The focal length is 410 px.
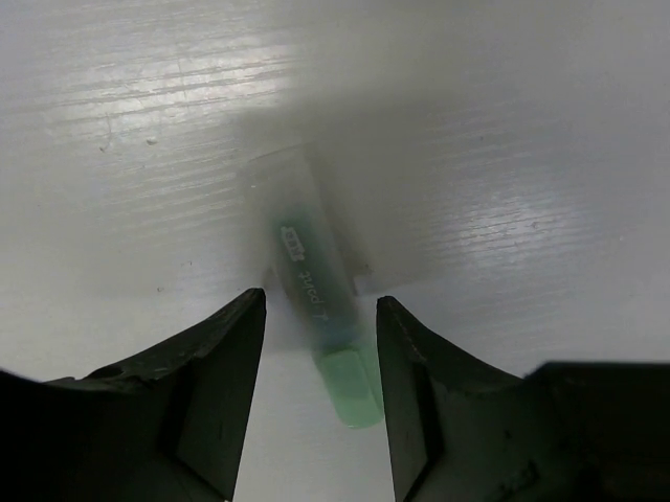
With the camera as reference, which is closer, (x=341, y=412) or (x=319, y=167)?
(x=319, y=167)

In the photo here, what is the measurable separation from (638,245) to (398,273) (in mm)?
90

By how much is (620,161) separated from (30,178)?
196mm

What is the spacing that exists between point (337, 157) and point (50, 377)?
0.152 meters

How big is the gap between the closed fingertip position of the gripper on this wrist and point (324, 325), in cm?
1.2

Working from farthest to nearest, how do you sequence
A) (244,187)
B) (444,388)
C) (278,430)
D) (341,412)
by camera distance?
(278,430), (341,412), (244,187), (444,388)

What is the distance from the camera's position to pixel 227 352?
102 mm

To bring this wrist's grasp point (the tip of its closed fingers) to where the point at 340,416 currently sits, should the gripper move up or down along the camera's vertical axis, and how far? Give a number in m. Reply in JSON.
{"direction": "down", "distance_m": 0.050}

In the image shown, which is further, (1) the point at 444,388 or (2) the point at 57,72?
(2) the point at 57,72

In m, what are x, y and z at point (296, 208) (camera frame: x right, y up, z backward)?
(-0.013, 0.016, -0.140)

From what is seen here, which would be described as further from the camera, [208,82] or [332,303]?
[332,303]

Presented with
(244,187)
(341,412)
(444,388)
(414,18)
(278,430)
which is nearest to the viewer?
(444,388)

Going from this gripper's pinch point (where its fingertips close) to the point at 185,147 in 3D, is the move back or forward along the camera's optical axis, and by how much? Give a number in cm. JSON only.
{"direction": "back", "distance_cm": 1.8}

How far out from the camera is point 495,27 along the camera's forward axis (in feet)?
0.386

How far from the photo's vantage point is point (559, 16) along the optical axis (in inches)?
4.60

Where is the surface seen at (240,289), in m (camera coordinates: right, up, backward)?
(-0.036, -0.013, -0.155)

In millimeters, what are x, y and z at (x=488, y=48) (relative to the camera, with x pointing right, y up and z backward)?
(45, 61, -120)

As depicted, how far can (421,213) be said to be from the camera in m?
0.143

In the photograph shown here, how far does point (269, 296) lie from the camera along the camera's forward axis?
157mm

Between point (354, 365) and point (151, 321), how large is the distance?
0.081 m

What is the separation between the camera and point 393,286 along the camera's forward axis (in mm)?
156

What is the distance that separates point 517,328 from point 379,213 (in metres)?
0.078

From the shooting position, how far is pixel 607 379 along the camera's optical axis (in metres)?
0.033

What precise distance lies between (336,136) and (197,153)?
4.5 centimetres

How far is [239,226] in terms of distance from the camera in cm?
14.4

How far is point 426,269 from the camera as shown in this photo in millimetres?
154

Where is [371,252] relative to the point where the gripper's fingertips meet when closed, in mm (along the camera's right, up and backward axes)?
(19, 17, 0)
